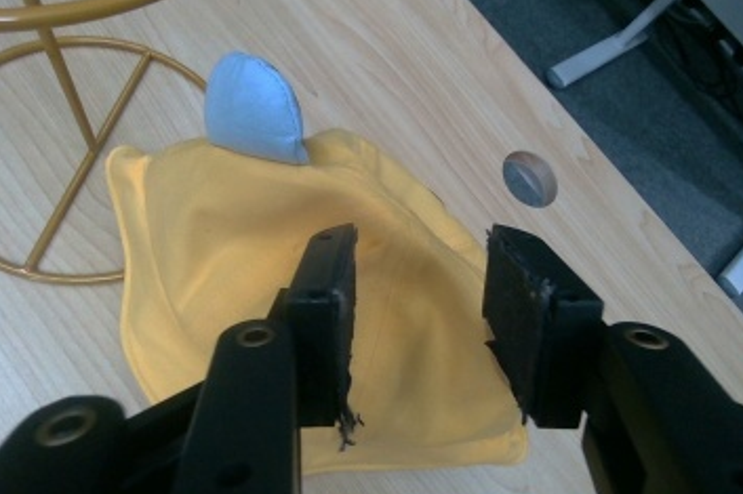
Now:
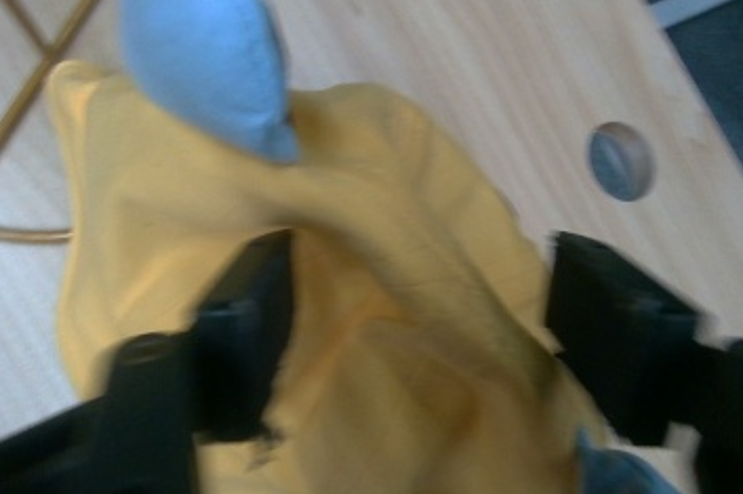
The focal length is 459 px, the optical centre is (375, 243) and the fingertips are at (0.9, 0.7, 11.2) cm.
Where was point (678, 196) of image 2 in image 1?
[577, 199]
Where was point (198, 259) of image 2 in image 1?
[238, 257]
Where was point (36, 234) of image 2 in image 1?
[94, 277]
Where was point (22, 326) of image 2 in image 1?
[87, 347]
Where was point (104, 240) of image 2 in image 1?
[176, 246]
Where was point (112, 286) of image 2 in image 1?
[178, 282]
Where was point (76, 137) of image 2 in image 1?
[135, 194]
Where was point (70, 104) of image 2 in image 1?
[128, 172]
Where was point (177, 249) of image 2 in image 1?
[224, 250]
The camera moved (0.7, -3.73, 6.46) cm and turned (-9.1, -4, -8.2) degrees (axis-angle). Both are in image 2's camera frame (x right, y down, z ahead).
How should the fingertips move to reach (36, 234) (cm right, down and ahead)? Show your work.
In image 1: (94, 277)
Lens distortion: small
Corrected for the turn = (94, 277) rotated by (9.1, 4, 8.2) degrees = (138, 167)
Parallax in x = 138 − 36 = 102 px
Pixels from centre = 138 − 375 = -237 px
Depth = (focal length × move right − pixels from centre × move ahead) / parallax = (459 × 0.7 − (-237) × 6.46) / 102 = (321.3 − (-1531.02)) / 102 = 1852.32 / 102 = 18.2 cm
Right of the camera = (x − centre x) × depth / focal length = (36 − 375) × 18.2 / 459 = -13.4 cm
Down from the camera = (y − centre y) × depth / focal length = (234 − 243) × 18.2 / 459 = -0.4 cm
From the fingertips = (right, down, depth) − fingertips = (-13.4, -0.4, 18.2) − (0.9, 0.7, 11.2) = (-14.3, -1.1, 7.0) cm
Between the fingers? no
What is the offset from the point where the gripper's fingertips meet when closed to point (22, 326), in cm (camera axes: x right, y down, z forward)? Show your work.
In image 1: (87, 347)
Lens distortion: small
Corrected for the turn = (87, 347) rotated by (9.1, 4, 8.2) degrees = (128, 233)
Parallax in x = 128 − 22 = 106 px
Pixels from centre = 128 − 375 = -247 px
Depth = (focal length × move right − pixels from centre × move ahead) / parallax = (459 × 0.7 − (-247) × 6.46) / 106 = (321.3 − (-1595.62)) / 106 = 1916.92 / 106 = 18.1 cm
Right of the camera ≈ -14.1 cm
Down from the camera ≈ 3.3 cm
From the fingertips = (right, down, depth) − fingertips = (-14.1, 3.3, 18.1) − (0.9, 0.7, 11.2) = (-15.0, 2.6, 6.9) cm
Between the fingers? no
